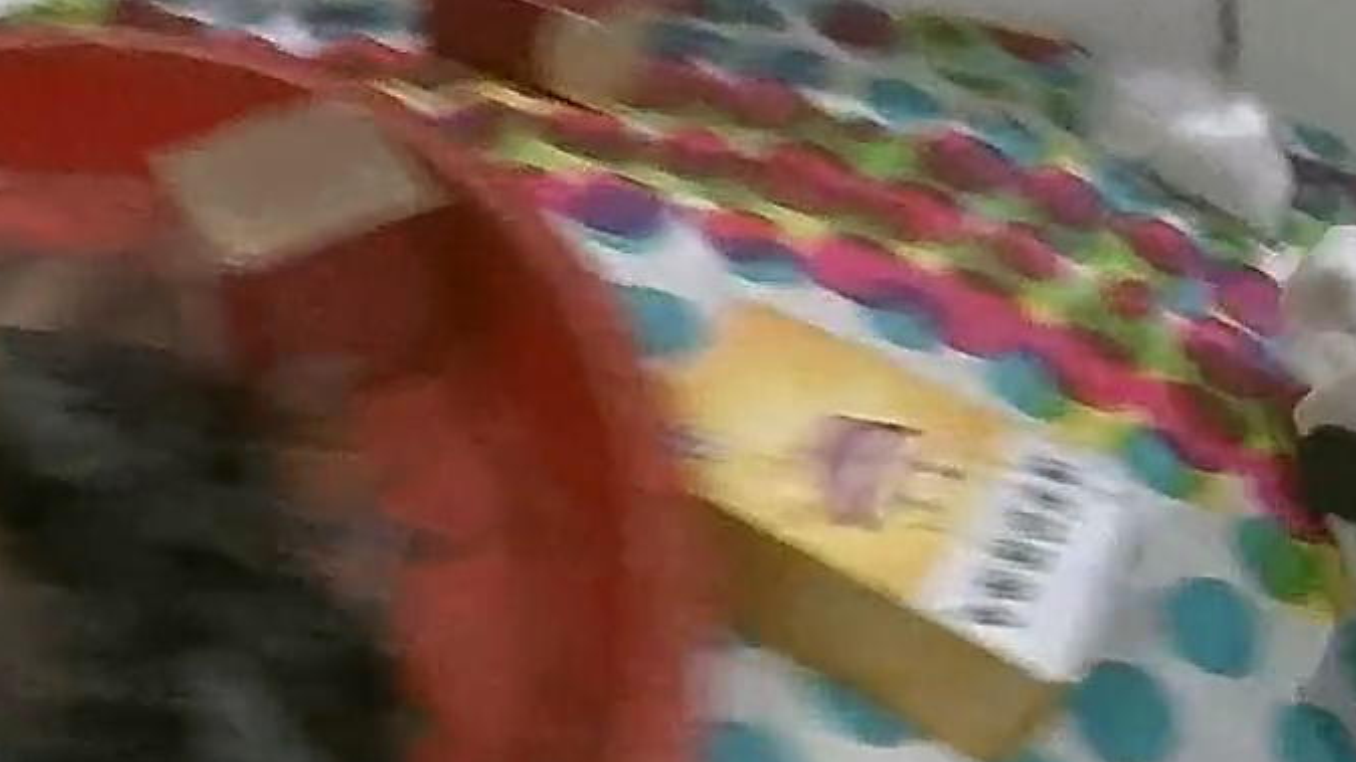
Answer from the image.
Moving the cardboard box seen at 304,181 toward the round red tray seen at 626,483: up or down, as seen in the picture? -> down
To bring the round red tray seen at 626,483 to the black bag seen at 204,644, is the motion to the right or to the left in the image? -> left
Which direction, right or left, gets the cardboard box seen at 304,181 over to the round red tray seen at 626,483? -> right
With the gripper camera view in mind, would the cardboard box seen at 304,181 be wider than 0.024 m? -> yes
